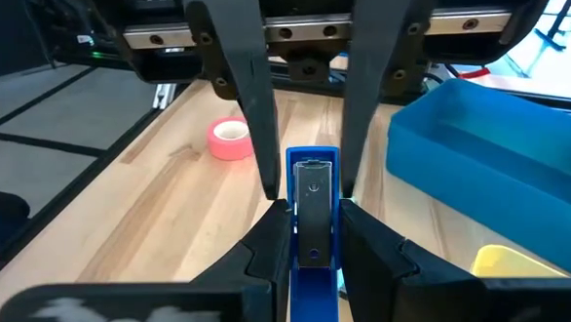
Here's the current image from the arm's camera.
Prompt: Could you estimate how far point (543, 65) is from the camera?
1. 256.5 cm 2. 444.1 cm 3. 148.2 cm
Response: 1. 256.5 cm

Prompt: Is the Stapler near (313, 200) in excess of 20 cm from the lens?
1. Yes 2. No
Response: 2. No

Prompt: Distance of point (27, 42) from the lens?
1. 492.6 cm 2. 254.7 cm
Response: 2. 254.7 cm

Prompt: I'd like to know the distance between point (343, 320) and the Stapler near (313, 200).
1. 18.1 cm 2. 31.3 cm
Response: 1. 18.1 cm

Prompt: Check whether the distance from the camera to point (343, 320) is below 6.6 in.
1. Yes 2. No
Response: 2. No

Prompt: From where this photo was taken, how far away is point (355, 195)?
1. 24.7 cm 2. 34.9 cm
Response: 2. 34.9 cm

